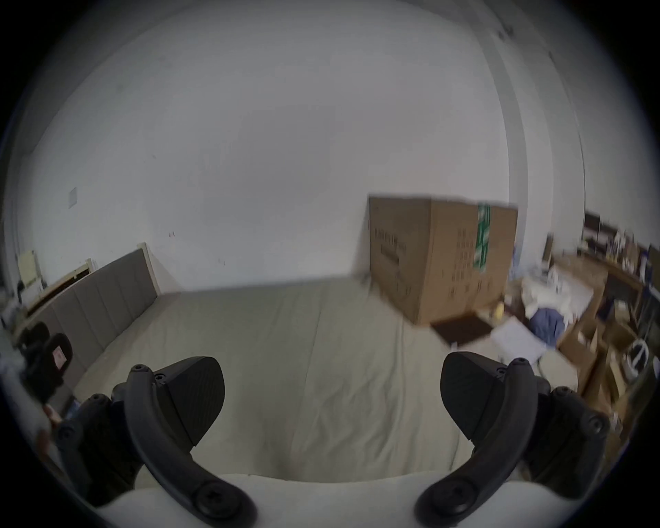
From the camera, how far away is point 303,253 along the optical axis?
1.161 metres

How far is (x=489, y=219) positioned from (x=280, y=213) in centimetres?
102.4

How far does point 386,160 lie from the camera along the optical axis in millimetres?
1042

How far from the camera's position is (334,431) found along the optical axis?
345 millimetres

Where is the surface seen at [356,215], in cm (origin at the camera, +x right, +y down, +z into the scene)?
(15.8, -29.0, 113.4)

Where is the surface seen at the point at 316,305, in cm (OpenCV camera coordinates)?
(-6.0, 19.0, 88.8)

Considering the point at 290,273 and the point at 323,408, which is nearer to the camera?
the point at 323,408

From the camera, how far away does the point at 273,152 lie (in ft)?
3.089

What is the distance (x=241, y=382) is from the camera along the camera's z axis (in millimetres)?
478

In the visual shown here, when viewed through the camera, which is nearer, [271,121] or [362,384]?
[362,384]

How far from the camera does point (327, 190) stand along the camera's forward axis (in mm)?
1061

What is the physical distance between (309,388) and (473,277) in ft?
2.357

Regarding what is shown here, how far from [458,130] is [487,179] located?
0.478 m

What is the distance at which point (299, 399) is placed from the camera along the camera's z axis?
436mm

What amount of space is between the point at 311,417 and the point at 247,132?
4.230ft

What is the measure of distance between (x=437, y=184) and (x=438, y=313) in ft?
2.981

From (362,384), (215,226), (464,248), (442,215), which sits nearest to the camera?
(362,384)

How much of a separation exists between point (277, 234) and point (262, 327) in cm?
56.0

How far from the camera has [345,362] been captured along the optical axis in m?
0.559

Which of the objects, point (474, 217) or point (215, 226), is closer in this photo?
point (474, 217)

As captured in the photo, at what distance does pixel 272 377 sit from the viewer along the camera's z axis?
0.505 m

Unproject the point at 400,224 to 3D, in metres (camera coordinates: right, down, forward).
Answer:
(0.291, -0.164, 0.759)

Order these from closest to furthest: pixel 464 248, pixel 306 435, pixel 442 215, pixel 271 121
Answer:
pixel 306 435 < pixel 442 215 < pixel 464 248 < pixel 271 121
